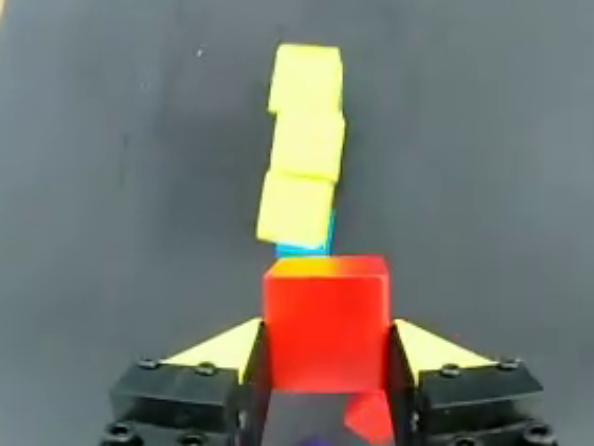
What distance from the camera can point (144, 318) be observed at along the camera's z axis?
31.8cm

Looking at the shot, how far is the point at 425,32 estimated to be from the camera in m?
0.28

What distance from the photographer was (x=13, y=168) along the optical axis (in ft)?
1.11

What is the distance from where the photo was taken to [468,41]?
27.3cm

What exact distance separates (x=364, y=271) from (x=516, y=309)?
0.21 m

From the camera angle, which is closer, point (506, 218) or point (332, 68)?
point (332, 68)

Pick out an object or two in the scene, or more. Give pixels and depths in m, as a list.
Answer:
- red cube (324,322): 0.106 m

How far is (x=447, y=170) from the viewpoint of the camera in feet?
0.92

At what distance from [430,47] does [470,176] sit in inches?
3.66

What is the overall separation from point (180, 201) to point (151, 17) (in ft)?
0.49

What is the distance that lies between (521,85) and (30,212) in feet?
1.31

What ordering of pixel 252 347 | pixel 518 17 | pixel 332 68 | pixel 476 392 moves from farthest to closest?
pixel 518 17 > pixel 332 68 > pixel 252 347 > pixel 476 392

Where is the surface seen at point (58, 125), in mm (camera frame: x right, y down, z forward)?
(-201, -74, 328)

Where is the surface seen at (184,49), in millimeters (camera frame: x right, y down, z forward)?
(-86, -127, 308)

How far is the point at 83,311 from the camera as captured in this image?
32.7cm

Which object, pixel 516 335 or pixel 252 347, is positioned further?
pixel 516 335

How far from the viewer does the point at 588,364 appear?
0.27 m

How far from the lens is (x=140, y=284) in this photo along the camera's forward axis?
318 mm
